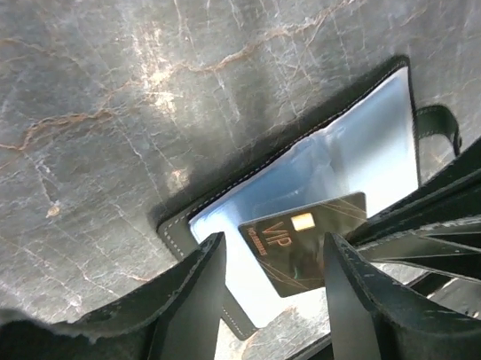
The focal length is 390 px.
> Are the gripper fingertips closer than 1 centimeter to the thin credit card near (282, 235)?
no
